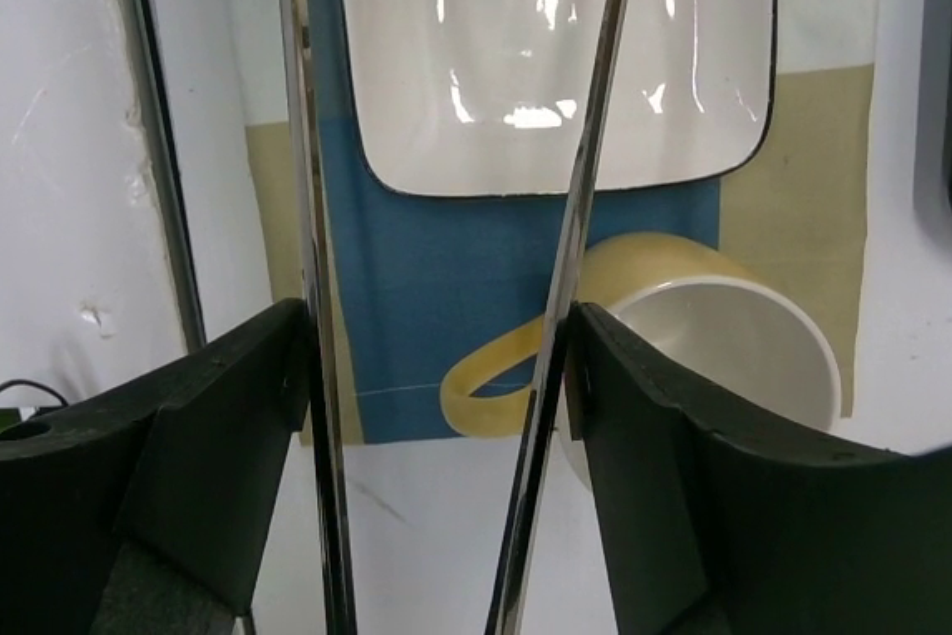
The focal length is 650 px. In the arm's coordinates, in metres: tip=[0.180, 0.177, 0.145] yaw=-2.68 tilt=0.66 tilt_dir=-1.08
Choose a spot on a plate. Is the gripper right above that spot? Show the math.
Plate: pixel (472, 29)
Where the gripper would land: (458, 213)
Offset right in the image ≈ 0.005 m
Offset up in the image ≈ 0.073 m
Image right, in the arm's axes = (cos(yaw), sin(yaw)) = (cos(-2.68), sin(-2.68)) = (-0.895, -0.445)
Image up, in the arm's axes = (-sin(yaw), cos(yaw)) = (0.445, -0.895)
Move = offset right × image right + offset up × image up = 0.005 × (-0.895, -0.445) + 0.073 × (0.445, -0.895) = (0.028, -0.068) m
Goal = tip + move = (0.180, 0.177) + (0.028, -0.068) = (0.208, 0.109) m
Length of the move = √(0.028² + (-0.068)²) = 0.074 m
Lined up (within 0.02 m)? 0.074 ≥ 0.02, so no
